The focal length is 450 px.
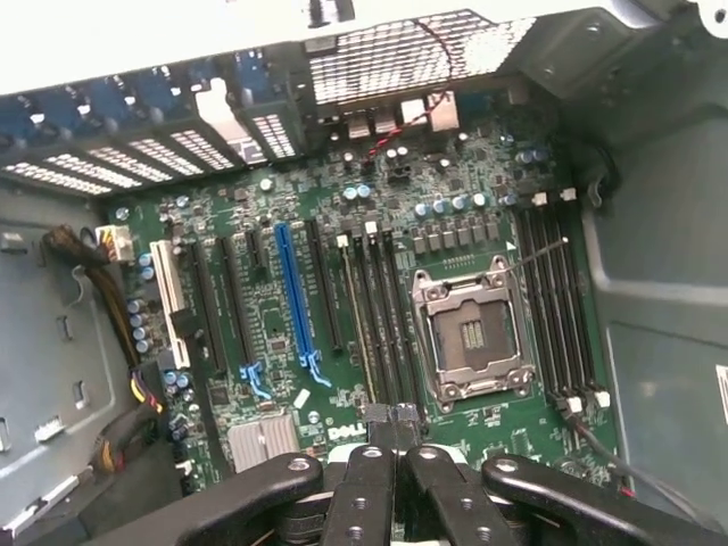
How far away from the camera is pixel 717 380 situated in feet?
0.737

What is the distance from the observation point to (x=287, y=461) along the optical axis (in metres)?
0.102

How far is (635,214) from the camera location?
268mm

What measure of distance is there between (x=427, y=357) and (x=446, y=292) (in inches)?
1.86

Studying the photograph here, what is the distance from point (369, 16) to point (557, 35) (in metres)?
0.113

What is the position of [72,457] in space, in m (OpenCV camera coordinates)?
(-0.153, 0.094, 0.233)

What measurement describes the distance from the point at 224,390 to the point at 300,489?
0.775ft

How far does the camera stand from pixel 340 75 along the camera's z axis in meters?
0.237

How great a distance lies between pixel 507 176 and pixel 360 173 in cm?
10.4

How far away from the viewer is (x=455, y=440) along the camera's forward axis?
0.319m

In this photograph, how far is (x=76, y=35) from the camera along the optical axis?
6.09 inches

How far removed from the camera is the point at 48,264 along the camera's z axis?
24.6 cm

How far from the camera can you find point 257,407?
313mm

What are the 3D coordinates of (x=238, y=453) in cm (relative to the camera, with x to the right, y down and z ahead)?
(-8.5, 12.0, 30.5)

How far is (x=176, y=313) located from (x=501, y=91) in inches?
10.24

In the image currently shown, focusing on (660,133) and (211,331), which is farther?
(211,331)

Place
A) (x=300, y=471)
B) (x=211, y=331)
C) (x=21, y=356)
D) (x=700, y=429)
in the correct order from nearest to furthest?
(x=300, y=471), (x=21, y=356), (x=700, y=429), (x=211, y=331)

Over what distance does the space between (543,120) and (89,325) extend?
1.083 ft

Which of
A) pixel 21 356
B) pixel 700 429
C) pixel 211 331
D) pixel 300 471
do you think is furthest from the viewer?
pixel 211 331

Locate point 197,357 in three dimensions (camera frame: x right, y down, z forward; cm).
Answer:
(-11.2, 5.4, 30.3)

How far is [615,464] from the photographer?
0.282m

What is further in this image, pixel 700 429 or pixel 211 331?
pixel 211 331

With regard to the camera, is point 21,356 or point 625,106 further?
point 625,106
